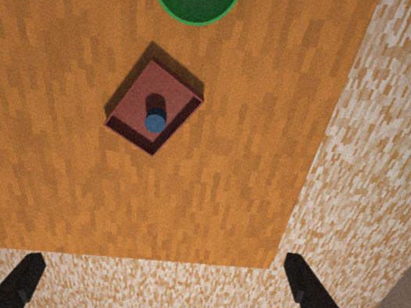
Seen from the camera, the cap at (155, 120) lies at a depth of 13.8 inches.
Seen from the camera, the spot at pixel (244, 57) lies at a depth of 13.3 inches.
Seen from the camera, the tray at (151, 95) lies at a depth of 14.0 inches.
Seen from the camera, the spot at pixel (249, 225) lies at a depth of 19.2 inches.
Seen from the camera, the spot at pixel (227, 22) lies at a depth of 12.4 inches.
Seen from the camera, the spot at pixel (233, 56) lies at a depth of 13.2 inches.
